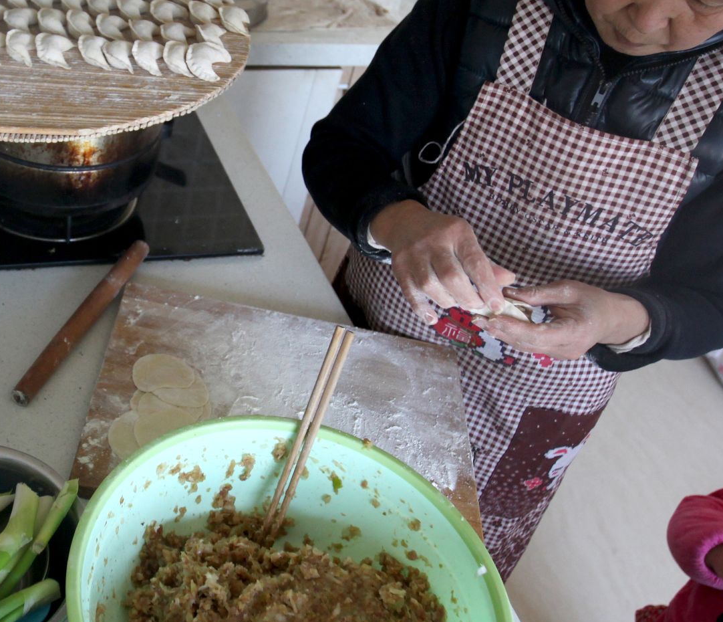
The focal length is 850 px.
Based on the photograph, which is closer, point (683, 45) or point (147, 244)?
point (683, 45)

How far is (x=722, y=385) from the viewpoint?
8.79 feet

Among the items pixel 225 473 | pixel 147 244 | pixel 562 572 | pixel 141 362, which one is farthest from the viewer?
pixel 562 572

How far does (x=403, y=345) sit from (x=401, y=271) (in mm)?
127

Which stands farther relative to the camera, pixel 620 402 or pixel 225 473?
pixel 620 402

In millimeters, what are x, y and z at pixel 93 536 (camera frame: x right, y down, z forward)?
(-194, 162, 630)

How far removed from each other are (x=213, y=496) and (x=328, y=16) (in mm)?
1359

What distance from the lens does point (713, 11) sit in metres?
0.80

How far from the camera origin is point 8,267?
3.25 feet

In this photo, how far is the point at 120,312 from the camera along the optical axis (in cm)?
95

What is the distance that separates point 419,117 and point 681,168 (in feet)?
1.05

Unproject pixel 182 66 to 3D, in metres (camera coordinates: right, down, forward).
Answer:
(-0.21, -0.29, 0.99)

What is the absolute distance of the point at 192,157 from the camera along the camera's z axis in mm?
1258

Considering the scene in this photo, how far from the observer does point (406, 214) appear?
3.17 ft

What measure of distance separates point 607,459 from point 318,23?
138cm

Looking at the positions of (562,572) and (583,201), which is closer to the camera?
(583,201)

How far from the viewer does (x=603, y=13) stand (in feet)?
2.86

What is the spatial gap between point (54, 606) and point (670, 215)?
781mm

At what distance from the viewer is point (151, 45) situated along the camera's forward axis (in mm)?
989

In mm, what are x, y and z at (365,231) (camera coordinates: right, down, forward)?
(5, -96, 1011)

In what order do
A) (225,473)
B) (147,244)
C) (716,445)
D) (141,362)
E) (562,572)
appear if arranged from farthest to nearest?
(716,445)
(562,572)
(147,244)
(141,362)
(225,473)

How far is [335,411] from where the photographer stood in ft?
3.02

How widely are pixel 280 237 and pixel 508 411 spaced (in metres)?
0.39
